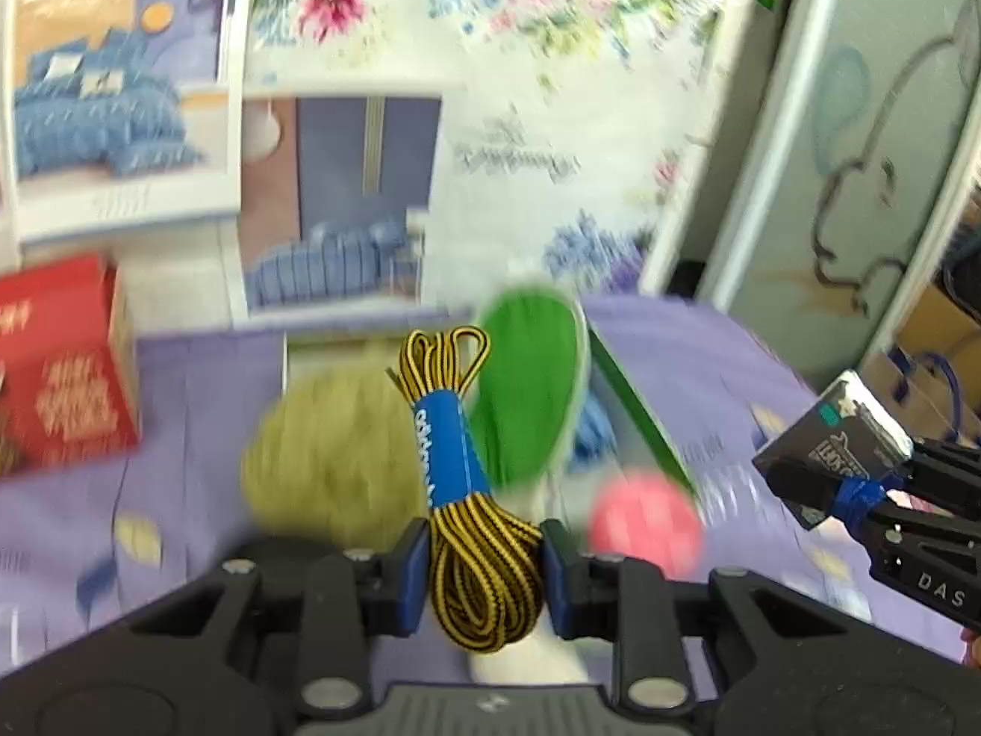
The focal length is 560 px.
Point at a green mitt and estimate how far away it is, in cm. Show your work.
Location: (533, 393)
Edge pixels: (512, 489), (541, 285)
Span in the image = √((541 - 512)² + (489 - 285)²) = 206 px
Actual span ≈ 14.5 cm
Distance = focal length · actual span / span in the image = 560 · 14.5 / 206 = 39.4 cm
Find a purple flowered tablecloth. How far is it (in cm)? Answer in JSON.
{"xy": [33, 557], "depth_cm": 28.0}
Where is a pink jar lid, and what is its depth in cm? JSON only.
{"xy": [645, 527], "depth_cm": 27.7}
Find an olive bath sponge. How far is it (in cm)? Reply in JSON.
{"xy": [331, 460], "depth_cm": 27.1}
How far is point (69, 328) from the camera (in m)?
0.300
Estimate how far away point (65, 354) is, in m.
0.303
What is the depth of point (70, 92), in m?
0.279
